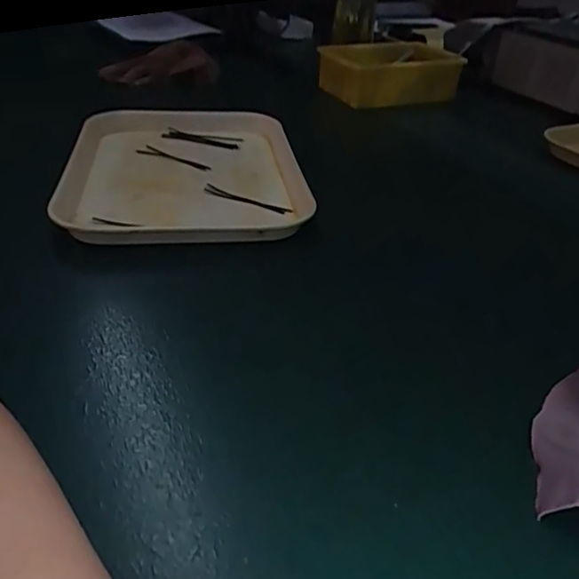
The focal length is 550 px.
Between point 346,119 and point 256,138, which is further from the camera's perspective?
point 346,119

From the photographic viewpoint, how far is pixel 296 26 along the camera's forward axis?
1137 millimetres

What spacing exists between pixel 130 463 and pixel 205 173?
1.200 feet

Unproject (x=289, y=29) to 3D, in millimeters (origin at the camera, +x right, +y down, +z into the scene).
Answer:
(-1, -537, 1140)

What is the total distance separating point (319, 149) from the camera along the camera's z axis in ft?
2.564

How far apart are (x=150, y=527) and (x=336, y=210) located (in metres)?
0.652

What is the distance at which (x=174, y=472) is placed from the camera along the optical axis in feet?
0.914

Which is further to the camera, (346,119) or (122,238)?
(346,119)

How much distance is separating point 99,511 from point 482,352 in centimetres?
62.1

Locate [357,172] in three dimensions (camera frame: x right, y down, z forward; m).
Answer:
(0.100, -0.172, 0.810)

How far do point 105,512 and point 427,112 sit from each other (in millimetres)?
718

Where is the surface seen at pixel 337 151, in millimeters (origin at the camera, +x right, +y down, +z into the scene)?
(68, -197, 788)

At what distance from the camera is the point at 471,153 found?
32.83 inches

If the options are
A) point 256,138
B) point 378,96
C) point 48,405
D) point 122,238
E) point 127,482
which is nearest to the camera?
point 127,482

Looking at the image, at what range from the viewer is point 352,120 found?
78.3cm

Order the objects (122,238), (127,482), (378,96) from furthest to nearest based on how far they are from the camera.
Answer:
(378,96) → (122,238) → (127,482)

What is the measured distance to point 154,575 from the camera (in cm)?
23.8

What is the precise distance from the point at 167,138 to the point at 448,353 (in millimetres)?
468

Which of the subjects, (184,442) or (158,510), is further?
(184,442)

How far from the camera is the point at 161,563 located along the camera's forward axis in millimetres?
242

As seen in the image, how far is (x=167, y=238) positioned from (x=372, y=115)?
1.487ft

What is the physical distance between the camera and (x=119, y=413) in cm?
30.7

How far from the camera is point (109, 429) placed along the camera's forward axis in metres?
0.299
